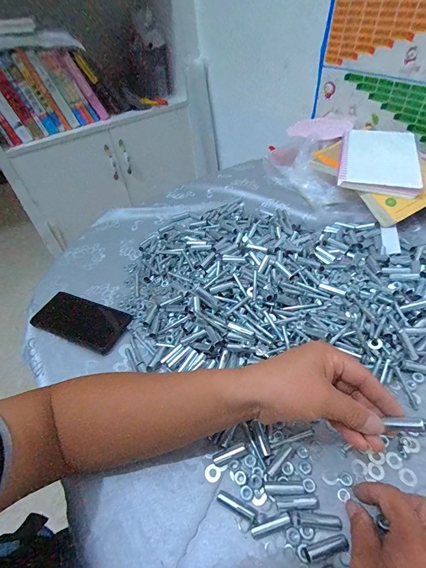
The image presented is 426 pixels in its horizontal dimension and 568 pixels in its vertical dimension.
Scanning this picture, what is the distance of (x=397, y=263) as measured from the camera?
1.538 feet

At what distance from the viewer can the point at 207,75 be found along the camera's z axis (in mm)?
1150

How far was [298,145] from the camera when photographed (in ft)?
2.395

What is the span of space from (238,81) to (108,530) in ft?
4.562

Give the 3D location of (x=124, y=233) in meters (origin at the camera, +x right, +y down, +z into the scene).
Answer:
(-0.193, -0.110, 0.629)

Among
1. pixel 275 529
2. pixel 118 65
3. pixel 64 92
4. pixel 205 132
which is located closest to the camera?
pixel 275 529

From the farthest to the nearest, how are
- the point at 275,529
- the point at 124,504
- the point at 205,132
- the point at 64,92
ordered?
the point at 205,132, the point at 64,92, the point at 124,504, the point at 275,529

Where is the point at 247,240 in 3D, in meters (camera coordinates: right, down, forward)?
(0.065, -0.083, 0.550)

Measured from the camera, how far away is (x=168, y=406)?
10.94 inches

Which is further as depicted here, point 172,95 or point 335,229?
point 172,95

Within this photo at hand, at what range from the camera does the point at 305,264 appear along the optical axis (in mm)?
488

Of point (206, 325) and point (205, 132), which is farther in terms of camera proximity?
point (205, 132)

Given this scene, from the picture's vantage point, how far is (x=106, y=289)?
52.6 centimetres

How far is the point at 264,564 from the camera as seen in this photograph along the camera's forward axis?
0.265 meters

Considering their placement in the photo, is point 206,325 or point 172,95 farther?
point 172,95

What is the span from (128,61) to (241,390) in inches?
56.06

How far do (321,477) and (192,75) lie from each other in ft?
4.328

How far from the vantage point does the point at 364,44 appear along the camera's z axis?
0.663m

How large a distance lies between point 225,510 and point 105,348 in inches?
10.64

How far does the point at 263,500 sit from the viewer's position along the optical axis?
0.972ft

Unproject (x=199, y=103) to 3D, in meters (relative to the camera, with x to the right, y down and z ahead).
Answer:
(-0.058, -0.759, 1.212)

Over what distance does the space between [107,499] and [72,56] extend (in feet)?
3.760

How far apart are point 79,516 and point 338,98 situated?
3.267 ft
